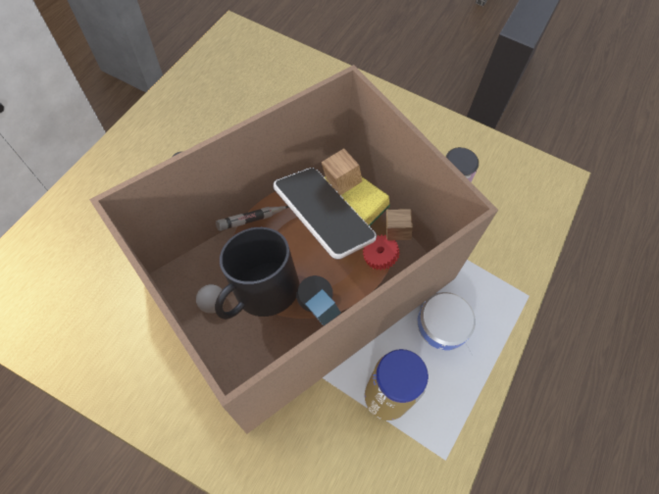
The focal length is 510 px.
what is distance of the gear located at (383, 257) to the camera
~71.4 cm

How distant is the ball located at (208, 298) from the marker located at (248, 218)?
~13.2 cm

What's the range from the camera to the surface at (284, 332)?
~78.2 cm

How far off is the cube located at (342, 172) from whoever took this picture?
~69.0 cm

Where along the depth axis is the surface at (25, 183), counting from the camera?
~152.5 cm

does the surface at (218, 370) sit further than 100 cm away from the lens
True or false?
false

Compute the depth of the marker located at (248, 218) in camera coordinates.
~77.3 cm

